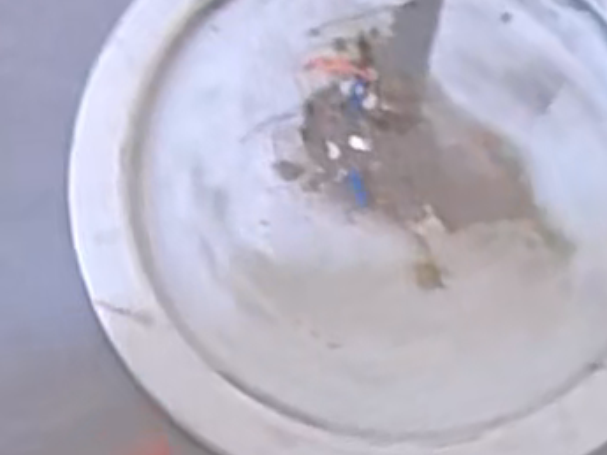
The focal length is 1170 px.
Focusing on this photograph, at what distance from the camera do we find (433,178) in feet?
1.76

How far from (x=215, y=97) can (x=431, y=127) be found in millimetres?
102

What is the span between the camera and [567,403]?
50.0cm

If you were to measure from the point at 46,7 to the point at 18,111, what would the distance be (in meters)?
0.06

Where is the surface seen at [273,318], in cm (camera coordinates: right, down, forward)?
(-1.3, 4.1, 52.5)

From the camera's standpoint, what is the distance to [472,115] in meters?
0.54

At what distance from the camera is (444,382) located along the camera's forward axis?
0.51 metres

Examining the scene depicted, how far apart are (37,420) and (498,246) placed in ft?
0.71

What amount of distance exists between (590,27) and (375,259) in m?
0.15

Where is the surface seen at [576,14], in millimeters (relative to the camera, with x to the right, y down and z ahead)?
(131, -102, 552)

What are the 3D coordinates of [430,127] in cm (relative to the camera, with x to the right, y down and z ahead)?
(5.9, -4.7, 54.2)

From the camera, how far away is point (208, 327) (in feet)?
1.71

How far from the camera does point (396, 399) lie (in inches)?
20.01

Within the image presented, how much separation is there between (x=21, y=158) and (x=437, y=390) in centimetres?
21.7

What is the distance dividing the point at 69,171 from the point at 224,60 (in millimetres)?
88

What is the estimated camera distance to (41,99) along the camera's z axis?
0.56 metres

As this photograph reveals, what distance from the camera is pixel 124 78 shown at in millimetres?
554

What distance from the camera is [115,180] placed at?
21.39 inches
